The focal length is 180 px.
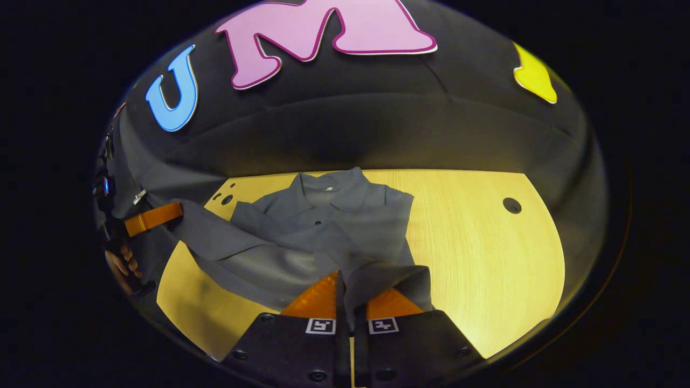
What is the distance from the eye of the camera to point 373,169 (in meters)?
0.467

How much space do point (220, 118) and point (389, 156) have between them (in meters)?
0.441

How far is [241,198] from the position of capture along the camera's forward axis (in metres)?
0.495

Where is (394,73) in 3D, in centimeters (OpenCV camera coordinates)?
(7.7, -22.7, 19.6)

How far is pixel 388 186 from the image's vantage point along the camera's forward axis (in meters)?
0.413

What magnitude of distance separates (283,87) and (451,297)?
0.489 metres

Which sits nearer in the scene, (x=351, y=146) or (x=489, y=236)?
(x=489, y=236)

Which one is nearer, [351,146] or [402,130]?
[402,130]

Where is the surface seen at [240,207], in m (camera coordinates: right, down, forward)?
(-0.294, 0.028, 0.417)

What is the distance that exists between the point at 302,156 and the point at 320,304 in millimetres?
411

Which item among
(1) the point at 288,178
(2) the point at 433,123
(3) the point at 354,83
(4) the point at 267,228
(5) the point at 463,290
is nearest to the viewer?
(5) the point at 463,290

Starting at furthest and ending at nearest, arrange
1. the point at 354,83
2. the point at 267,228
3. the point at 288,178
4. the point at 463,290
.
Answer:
the point at 288,178
the point at 267,228
the point at 354,83
the point at 463,290

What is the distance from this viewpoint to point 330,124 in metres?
0.325

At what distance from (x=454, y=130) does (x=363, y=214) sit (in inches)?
11.22

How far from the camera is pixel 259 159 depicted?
45.5cm

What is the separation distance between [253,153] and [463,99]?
0.534 m

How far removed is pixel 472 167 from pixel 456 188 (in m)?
0.105

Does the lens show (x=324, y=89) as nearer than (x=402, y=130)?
Yes

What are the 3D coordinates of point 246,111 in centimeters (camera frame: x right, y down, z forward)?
(-21.8, -21.5, 28.6)

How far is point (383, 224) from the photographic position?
0.306m

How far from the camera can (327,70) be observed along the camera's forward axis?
20.5 cm

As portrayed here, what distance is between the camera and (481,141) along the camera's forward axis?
0.288 m

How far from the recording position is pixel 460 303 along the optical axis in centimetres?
17.0
